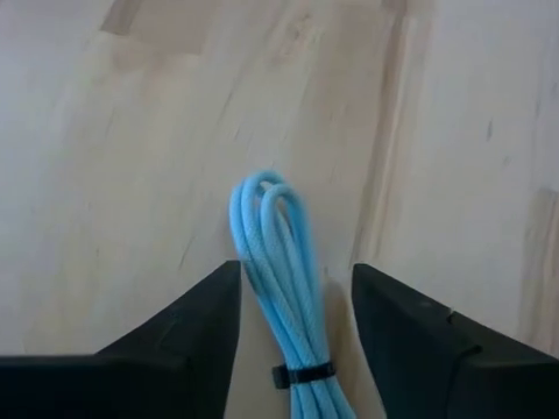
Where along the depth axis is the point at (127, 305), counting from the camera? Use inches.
About 4.8 in.
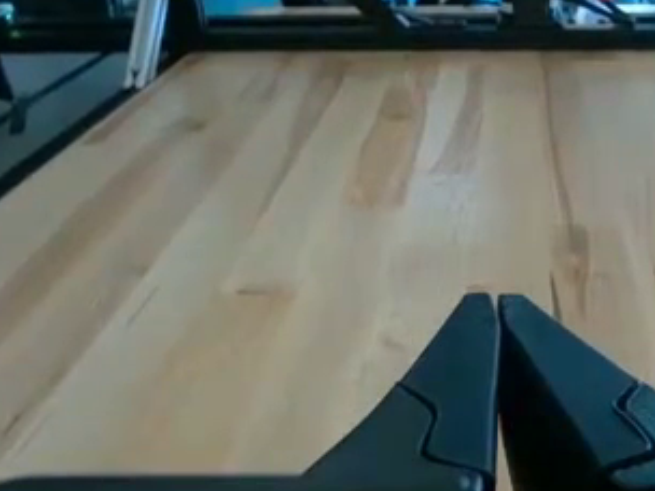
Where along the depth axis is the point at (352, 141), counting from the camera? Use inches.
About 20.8 in.
